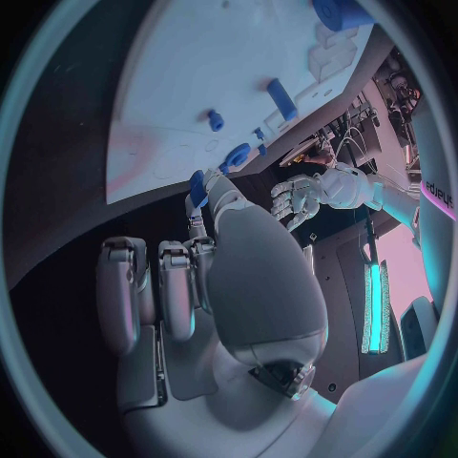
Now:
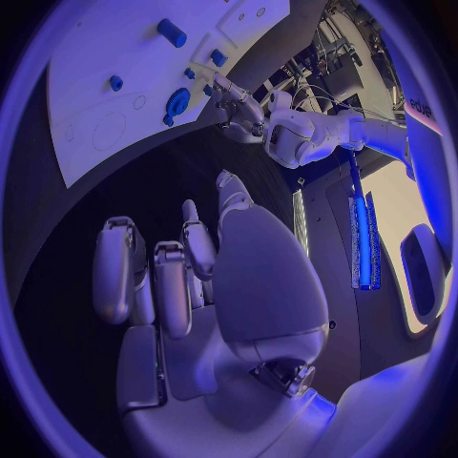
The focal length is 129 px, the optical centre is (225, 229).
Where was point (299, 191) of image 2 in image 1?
[309, 246]
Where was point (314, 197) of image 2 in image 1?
[324, 254]
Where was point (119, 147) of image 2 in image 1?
[174, 181]
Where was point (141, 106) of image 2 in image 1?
[211, 150]
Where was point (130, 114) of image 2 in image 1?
[198, 155]
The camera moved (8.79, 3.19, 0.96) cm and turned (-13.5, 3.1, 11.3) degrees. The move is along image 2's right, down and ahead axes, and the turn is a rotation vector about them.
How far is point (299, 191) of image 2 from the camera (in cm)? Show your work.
Match in image 1: (309, 246)
Lens distortion: too large to triangulate
Estimated depth ≈ 254.9 cm
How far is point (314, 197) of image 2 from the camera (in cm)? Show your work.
Match in image 1: (324, 254)
Lens distortion: too large to triangulate
Estimated depth ≈ 211.0 cm
